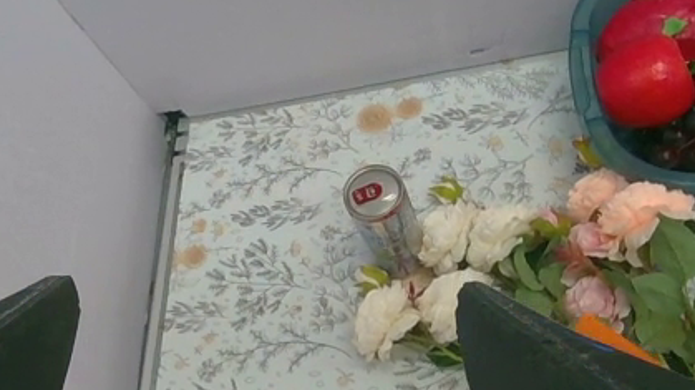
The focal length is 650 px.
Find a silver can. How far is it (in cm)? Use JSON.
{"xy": [377, 203], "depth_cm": 53.5}
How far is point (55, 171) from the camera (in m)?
0.64
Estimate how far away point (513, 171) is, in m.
0.65
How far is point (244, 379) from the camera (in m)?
0.65
